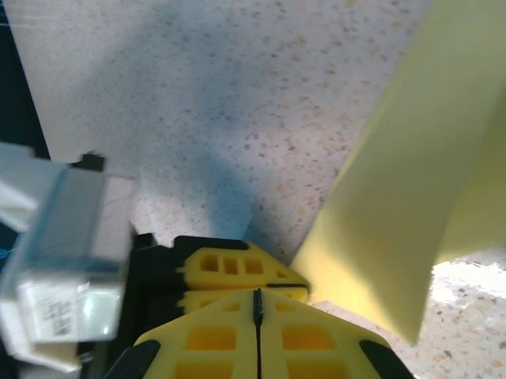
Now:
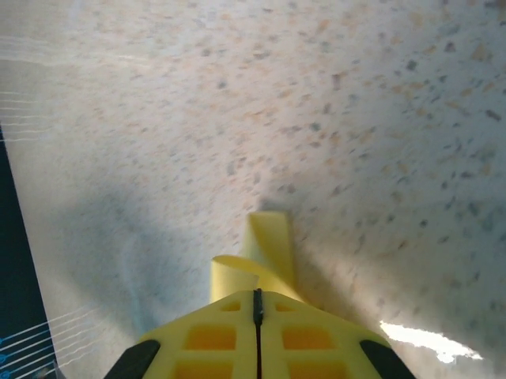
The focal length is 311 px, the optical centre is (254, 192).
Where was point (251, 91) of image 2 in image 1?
out of view
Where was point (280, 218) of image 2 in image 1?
out of view
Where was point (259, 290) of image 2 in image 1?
on the gripper
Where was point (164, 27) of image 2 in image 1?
out of view
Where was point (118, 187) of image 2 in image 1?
out of view
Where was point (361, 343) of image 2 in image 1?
on the gripper
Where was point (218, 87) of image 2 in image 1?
out of view
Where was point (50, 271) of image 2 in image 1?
[72, 160]
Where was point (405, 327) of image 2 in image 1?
out of view
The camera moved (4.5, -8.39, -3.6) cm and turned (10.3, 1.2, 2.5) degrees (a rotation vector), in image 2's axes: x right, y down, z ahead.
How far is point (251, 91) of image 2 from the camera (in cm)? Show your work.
Same point in image 1: out of view, so can't triangulate
Depth ≈ 12.1 cm
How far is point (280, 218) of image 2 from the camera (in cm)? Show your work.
Same point in image 1: out of view, so can't triangulate
Depth ≈ 12.0 cm
